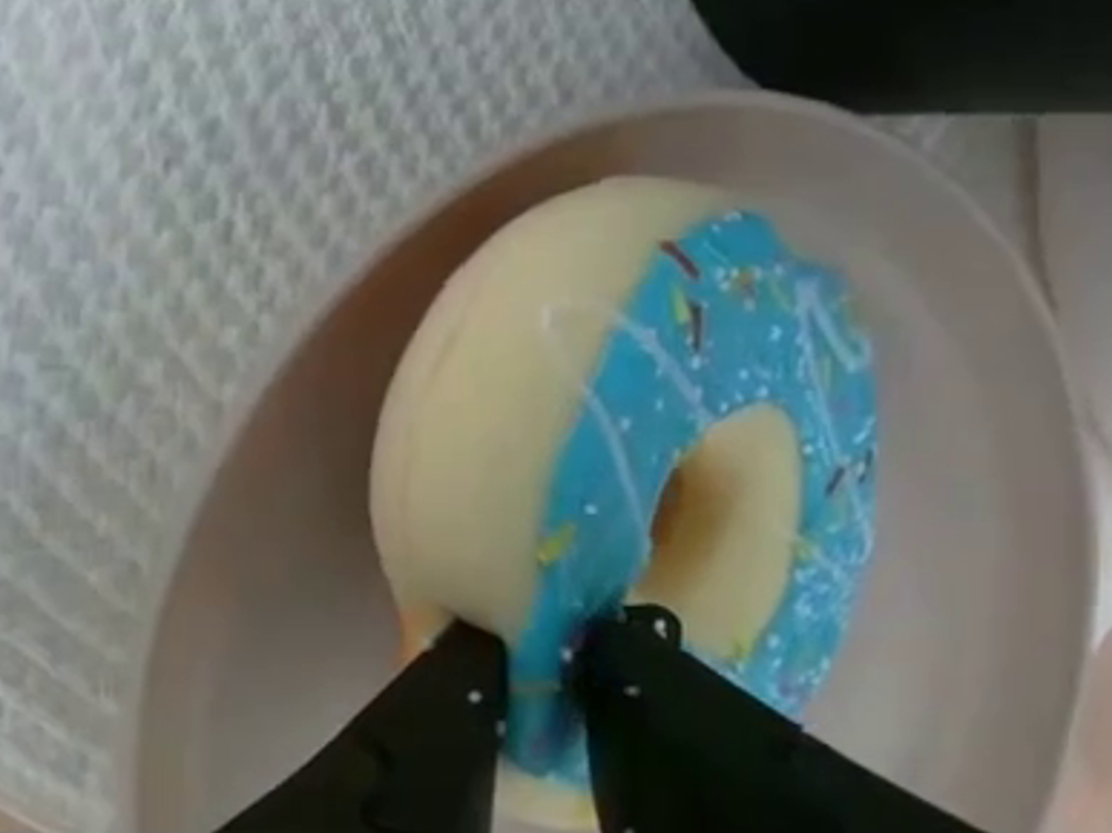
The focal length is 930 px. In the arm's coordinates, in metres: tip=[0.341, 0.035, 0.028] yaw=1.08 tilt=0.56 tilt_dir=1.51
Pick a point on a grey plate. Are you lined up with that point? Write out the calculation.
Grey plate: at (242, 538)
Where the gripper would land: (393, 600)
Error right in the image ~ -0.025 m
Error up in the image ~ 0.013 m
Image right, in the arm's axes = (cos(yaw), sin(yaw)) = (cos(1.08), sin(1.08)) = (0.471, 0.882)
Image up, in the arm's axes = (-sin(yaw), cos(yaw)) = (-0.882, 0.471)
Move = error right * image right + error up * image up = -0.025 * (0.471, 0.882) + 0.013 * (-0.882, 0.471) = (-0.023, -0.016) m
Target = tip + move = (0.341, 0.035) + (-0.023, -0.016) = (0.318, 0.019) m
Distance to move = sqrt((-0.023)**2 + (-0.016)**2) = 0.028 m
Lined up (within 0.02 m)? 0.028 >= 0.02, so no
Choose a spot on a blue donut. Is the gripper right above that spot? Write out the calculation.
Blue donut: at (650, 481)
Where the gripper would land: (393, 600)
Error right in the image ~ 0.011 m
Error up in the image ~ 0.020 m
Image right, in the arm's axes = (cos(yaw), sin(yaw)) = (cos(1.08), sin(1.08)) = (0.471, 0.882)
Image up, in the arm's axes = (-sin(yaw), cos(yaw)) = (-0.882, 0.471)
Move = error right * image right + error up * image up = 0.011 * (0.471, 0.882) + 0.020 * (-0.882, 0.471) = (-0.012, 0.019) m
Target = tip + move = (0.341, 0.035) + (-0.012, 0.019) = (0.329, 0.054) m
Distance to move = sqrt((-0.012)**2 + 0.019**2) = 0.022 m
Lined up (within 0.02 m)? 0.022 >= 0.02, so no
